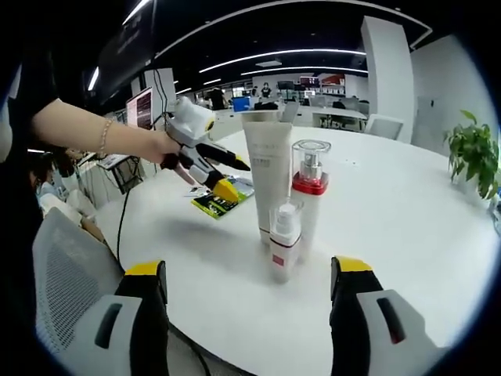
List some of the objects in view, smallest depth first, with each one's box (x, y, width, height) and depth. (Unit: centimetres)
red and white pump bottle: [269, 198, 34, 85]; 14.9 cm
red and white pump bottle: [290, 139, 41, 123]; 16.7 cm
white squeeze tube: [243, 121, 49, 123]; 18.1 cm
green and black packet: [191, 175, 63, 44]; 37.7 cm
computer monitor: [126, 88, 27, 42]; 60.8 cm
blue box: [232, 96, 18, 16]; 272.5 cm
grey mesh chair: [359, 101, 10, 15]; 277.1 cm
grey mesh chair: [341, 98, 18, 13]; 286.9 cm
grey mesh chair: [309, 95, 18, 13]; 305.6 cm
computer monitor: [300, 76, 19, 12]; 419.1 cm
computer monitor: [277, 81, 17, 9]; 460.0 cm

